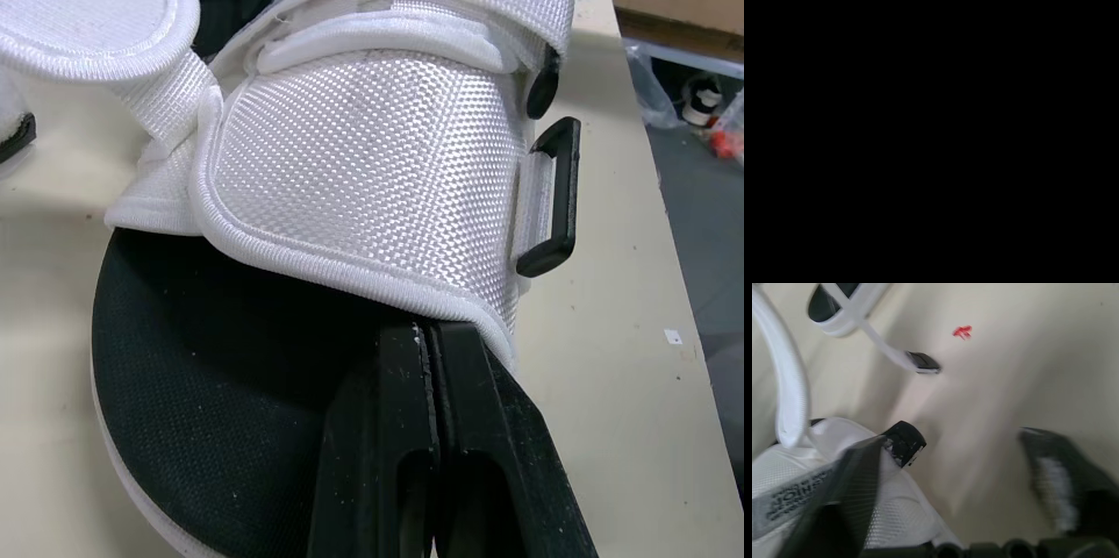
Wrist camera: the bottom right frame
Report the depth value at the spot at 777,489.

8.4 cm

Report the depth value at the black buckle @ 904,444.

11.1 cm

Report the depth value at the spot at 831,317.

19.9 cm

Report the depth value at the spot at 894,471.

10.5 cm

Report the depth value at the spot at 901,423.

11.8 cm

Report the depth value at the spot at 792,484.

8.8 cm

